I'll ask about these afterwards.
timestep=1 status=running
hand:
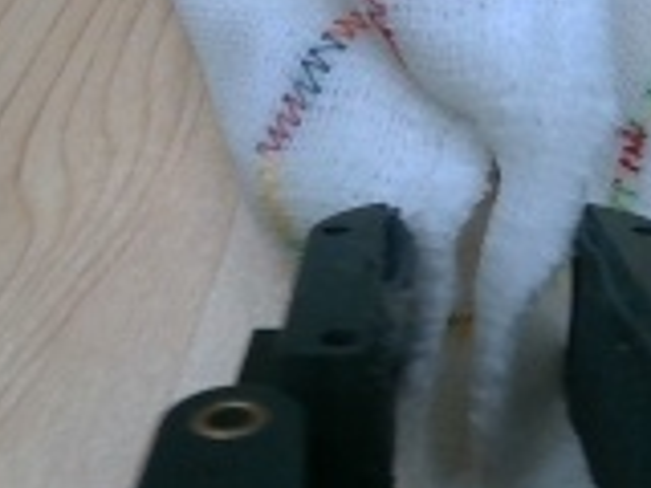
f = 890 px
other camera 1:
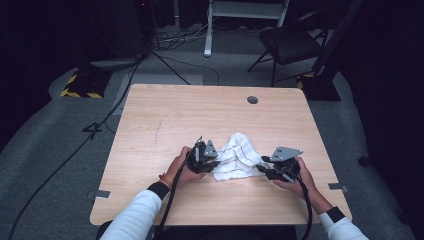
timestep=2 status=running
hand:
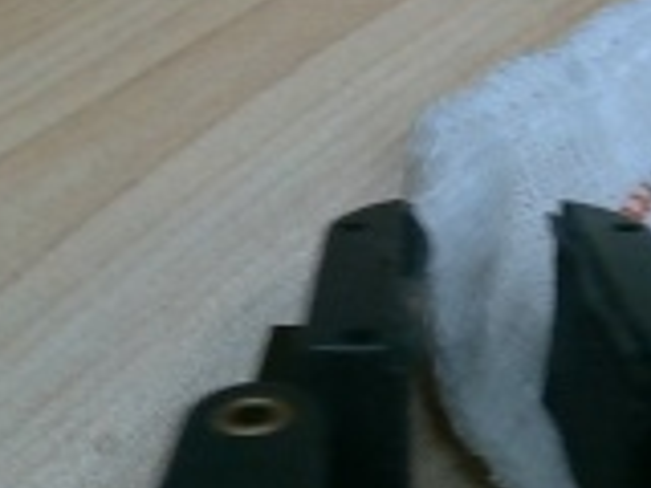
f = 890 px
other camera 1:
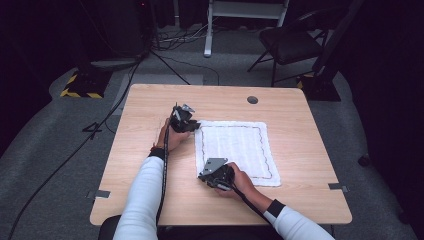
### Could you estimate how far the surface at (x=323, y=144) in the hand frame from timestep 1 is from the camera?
~0.114 meters

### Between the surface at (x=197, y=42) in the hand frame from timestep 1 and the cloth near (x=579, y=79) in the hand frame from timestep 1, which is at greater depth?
the surface at (x=197, y=42) in the hand frame from timestep 1

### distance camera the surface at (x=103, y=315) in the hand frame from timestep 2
~0.114 meters

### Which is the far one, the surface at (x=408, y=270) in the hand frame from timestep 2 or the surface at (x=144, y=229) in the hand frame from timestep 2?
the surface at (x=144, y=229) in the hand frame from timestep 2

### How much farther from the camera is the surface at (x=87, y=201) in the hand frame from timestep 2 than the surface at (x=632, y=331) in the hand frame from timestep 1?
0.044 meters

